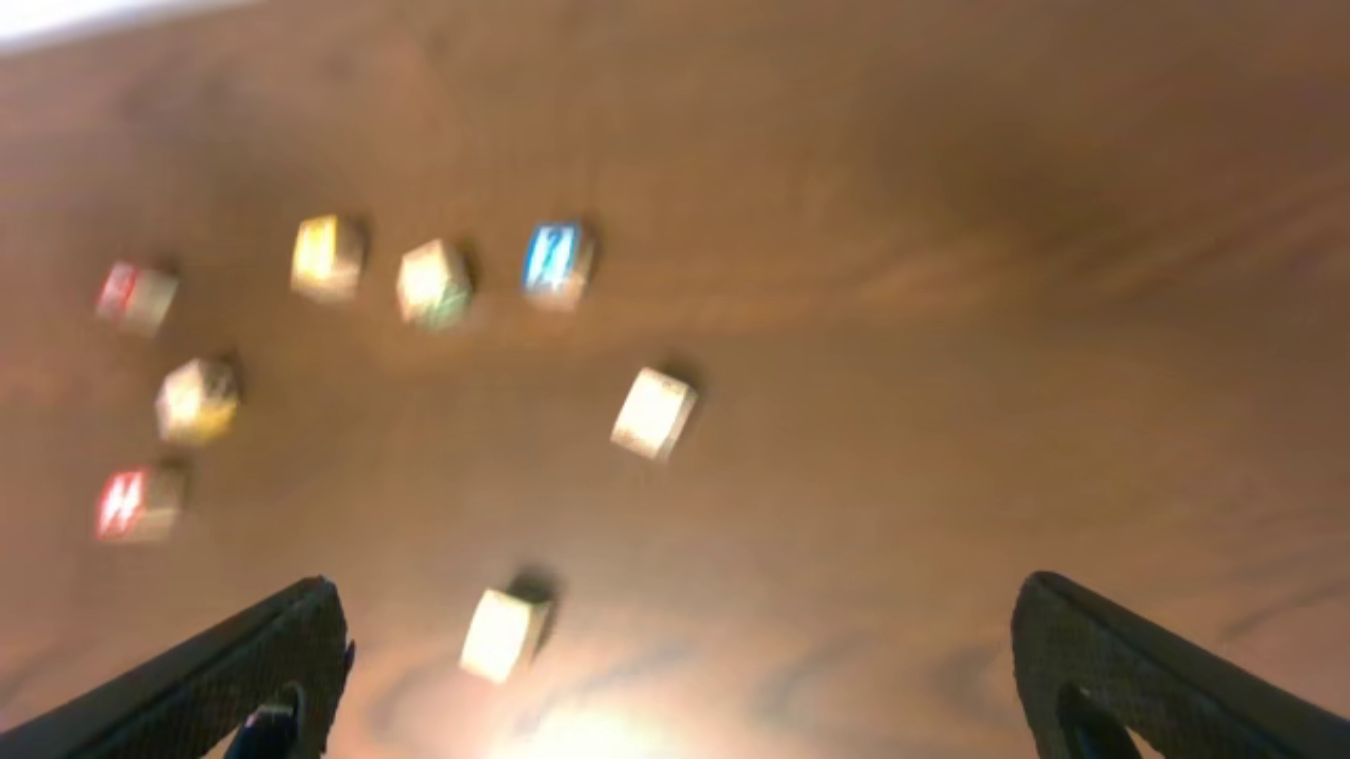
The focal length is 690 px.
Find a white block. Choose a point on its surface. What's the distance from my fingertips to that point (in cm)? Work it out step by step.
Where the fingertips would meet: at (667, 627), depth ≈ 9.5 cm
White block: at (509, 618), depth ≈ 37.2 cm
Forward = object depth − fingertip depth = 37.2 − 9.5 = 27.7 cm
Right of the fingertips ≈ -8.6 cm
Down from the fingertips ≈ 9.7 cm
Total distance = √(forward² + right² + down²) = √(27.7² + (-8.6)² + 9.7²) = 30.6 cm
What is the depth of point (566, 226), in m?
0.413
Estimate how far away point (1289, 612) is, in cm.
31.6
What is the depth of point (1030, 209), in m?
0.382
